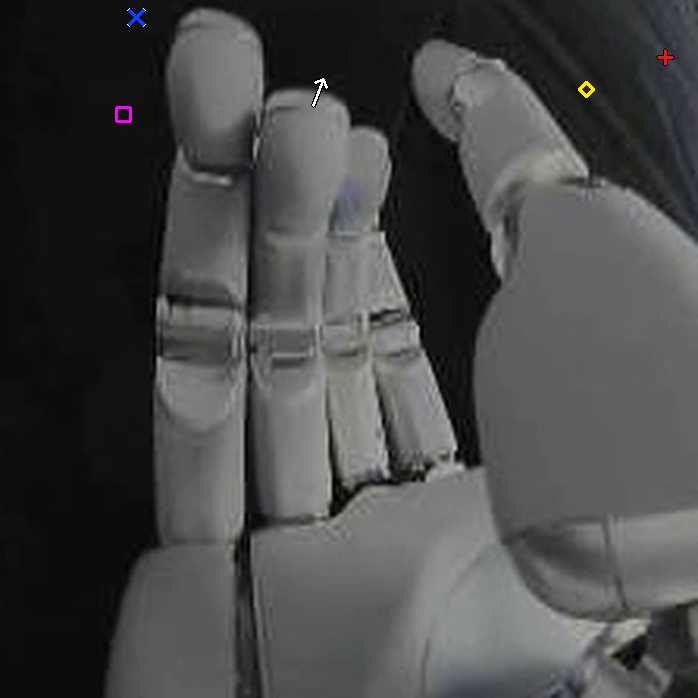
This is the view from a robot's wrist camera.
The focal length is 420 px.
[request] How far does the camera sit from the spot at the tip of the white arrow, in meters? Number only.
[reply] 0.641
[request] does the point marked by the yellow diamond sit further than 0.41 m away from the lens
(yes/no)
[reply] Yes.
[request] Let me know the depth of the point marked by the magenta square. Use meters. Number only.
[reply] 0.521
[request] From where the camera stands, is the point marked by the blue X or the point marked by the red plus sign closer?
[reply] point marked by the blue X
